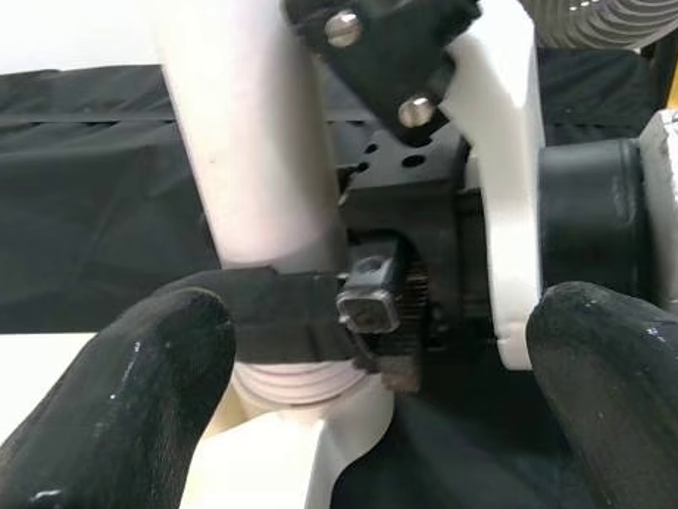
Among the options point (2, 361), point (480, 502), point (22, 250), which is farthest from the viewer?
point (22, 250)

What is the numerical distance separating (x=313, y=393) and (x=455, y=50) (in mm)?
99

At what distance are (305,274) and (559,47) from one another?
37.0 cm

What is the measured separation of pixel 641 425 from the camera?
6.9 cm

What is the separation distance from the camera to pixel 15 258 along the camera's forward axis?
11.66 inches

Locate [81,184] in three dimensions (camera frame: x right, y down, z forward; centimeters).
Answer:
(-14.1, -3.8, 32.7)

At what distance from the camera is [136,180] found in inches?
12.69

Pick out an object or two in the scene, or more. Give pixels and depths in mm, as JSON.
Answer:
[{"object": "slanted leg", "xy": [241, 103], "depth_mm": 138}]

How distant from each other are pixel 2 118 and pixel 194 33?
37.3 cm

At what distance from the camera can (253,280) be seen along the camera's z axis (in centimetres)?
15.3

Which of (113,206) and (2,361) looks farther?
(113,206)

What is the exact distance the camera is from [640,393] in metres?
0.069

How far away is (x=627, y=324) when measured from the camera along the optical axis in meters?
0.075

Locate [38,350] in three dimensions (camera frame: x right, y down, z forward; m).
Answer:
(-0.113, 0.036, 0.220)

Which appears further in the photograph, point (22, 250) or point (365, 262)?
point (22, 250)

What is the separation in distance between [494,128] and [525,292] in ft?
0.106

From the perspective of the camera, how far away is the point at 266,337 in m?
0.150

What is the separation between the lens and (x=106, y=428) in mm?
59
